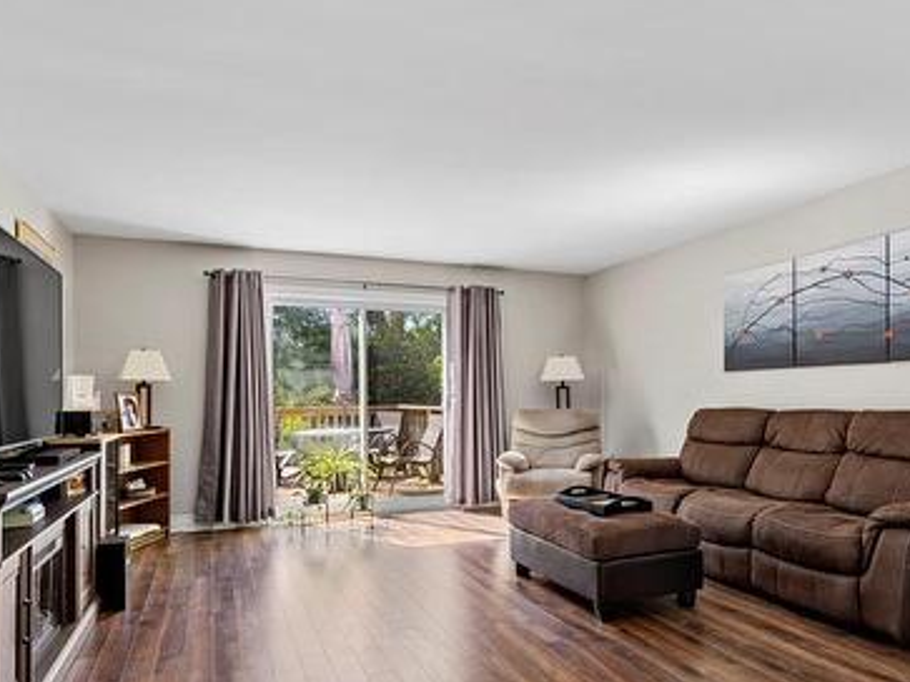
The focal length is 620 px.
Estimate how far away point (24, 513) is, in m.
2.13
